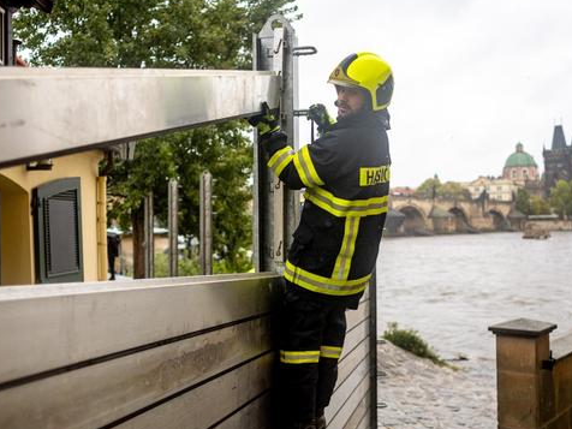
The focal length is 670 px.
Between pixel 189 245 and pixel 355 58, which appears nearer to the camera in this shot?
pixel 355 58

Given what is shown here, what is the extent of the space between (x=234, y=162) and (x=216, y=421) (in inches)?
618

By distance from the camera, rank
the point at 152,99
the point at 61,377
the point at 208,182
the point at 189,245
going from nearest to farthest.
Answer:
the point at 61,377, the point at 152,99, the point at 208,182, the point at 189,245

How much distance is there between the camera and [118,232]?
2339cm

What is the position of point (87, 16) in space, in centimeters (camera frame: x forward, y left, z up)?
(1567, 466, 465)

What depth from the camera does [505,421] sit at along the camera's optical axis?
4.60m

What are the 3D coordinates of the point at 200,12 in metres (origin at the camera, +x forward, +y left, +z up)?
(16.93, 2.18, 5.12)

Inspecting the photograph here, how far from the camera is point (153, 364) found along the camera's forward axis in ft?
4.94

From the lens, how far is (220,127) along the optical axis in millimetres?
17873

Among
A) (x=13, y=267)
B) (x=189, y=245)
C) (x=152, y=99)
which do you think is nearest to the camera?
(x=152, y=99)

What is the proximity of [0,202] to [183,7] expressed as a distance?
31.6ft

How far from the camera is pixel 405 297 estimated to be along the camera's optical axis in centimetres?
3045

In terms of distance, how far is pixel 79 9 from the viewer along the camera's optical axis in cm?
1571

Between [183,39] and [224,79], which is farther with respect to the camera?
[183,39]

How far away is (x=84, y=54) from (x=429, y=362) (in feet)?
34.1

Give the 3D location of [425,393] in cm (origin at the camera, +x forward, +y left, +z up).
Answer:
(930, -195, -250)

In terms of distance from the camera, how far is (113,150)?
1037 cm

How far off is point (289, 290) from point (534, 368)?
272 centimetres

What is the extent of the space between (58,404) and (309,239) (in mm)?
1306

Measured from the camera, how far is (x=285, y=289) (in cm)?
249

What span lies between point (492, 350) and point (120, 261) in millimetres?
13459

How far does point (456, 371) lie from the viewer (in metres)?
11.5

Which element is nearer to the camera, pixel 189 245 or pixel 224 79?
pixel 224 79
